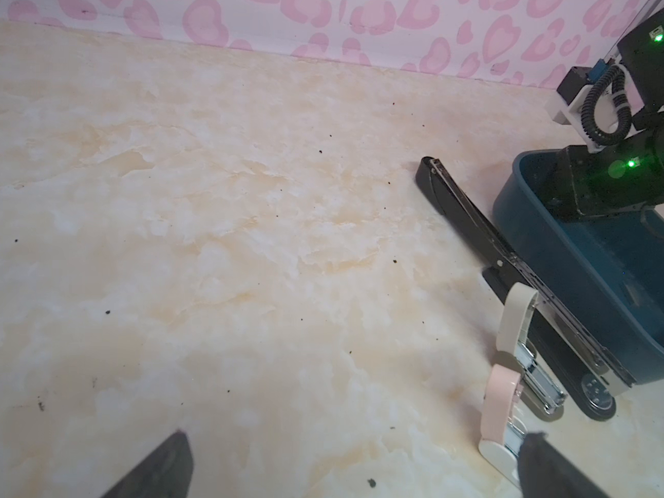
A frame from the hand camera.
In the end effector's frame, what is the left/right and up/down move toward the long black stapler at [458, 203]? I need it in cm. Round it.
12 centimetres right, 3 centimetres down
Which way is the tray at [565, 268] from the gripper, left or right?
right
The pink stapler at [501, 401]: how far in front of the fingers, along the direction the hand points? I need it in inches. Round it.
4 inches
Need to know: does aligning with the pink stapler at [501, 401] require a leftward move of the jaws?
no
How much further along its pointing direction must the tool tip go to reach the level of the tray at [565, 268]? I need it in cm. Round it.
22 centimetres
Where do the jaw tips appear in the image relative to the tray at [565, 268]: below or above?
below
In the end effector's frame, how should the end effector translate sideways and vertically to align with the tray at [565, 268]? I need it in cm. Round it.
20 centimetres right, 7 centimetres down
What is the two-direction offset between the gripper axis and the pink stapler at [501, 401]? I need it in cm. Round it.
10 centimetres right, 8 centimetres down
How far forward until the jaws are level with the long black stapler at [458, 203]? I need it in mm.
287 millimetres
